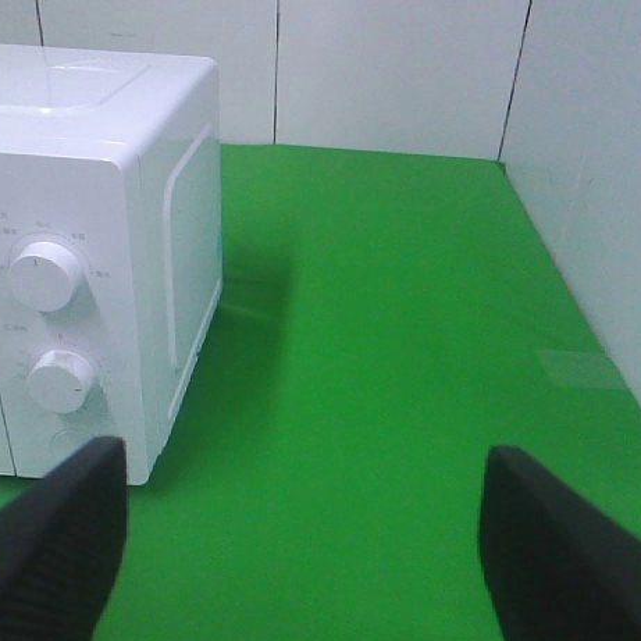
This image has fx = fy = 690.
**The microwave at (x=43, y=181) is the target. How far do I shift sideways and vertically to align? Roughly is fine. Tell me briefly.**
Just 14 centimetres left and 0 centimetres up.

**How far in the gripper's pointing direction does the microwave lie beyond the fingertips? Roughly is fine. Tell me briefly.**
27 centimetres in the pointing direction.

